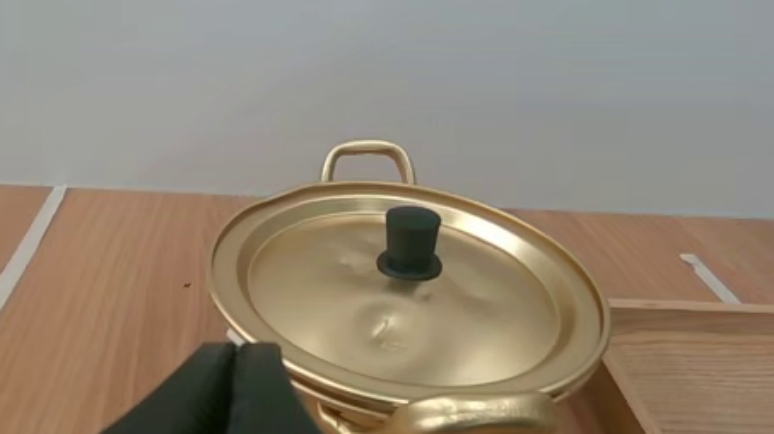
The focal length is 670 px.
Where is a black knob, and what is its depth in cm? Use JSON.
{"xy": [410, 258], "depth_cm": 27.8}
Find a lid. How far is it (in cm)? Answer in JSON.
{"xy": [404, 293], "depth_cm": 27.1}
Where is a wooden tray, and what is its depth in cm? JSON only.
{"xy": [718, 400], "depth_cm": 32.6}
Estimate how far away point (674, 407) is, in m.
0.32
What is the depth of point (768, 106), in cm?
47.5
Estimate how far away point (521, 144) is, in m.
0.48
